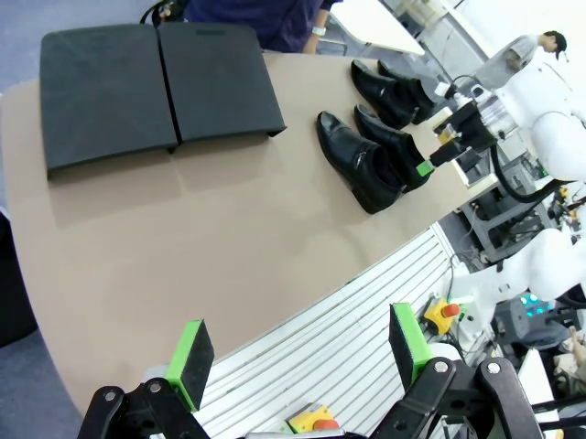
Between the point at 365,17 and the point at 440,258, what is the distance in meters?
1.501

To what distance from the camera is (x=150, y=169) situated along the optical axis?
1.708ft

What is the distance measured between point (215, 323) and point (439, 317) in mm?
638

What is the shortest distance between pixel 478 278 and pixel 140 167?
930 mm

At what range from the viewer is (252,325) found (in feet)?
1.661

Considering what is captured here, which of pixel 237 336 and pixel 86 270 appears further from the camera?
pixel 237 336

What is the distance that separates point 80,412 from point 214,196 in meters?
0.412

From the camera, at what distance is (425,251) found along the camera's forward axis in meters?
1.000

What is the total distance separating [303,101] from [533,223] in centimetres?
250.2

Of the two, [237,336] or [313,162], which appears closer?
[237,336]

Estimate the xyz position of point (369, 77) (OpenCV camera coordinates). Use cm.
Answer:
(21.9, -43.7, 90.5)

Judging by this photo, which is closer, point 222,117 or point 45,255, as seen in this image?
point 45,255

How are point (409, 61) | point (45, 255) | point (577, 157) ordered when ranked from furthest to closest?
point (409, 61) → point (577, 157) → point (45, 255)

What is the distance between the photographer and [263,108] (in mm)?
606

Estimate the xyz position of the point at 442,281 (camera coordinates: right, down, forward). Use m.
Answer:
(0.472, 0.182, 0.988)

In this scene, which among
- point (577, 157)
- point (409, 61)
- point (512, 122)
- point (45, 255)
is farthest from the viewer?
point (409, 61)

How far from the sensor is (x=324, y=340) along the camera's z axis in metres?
0.711

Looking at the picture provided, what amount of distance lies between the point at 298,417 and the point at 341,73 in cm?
91.3

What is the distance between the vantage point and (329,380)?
2.215 ft

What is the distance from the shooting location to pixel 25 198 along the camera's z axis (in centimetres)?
39.1

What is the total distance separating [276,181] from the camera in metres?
0.643

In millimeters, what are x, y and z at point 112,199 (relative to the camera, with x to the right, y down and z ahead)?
(-289, -39, 469)

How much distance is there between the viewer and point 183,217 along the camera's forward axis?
520 millimetres
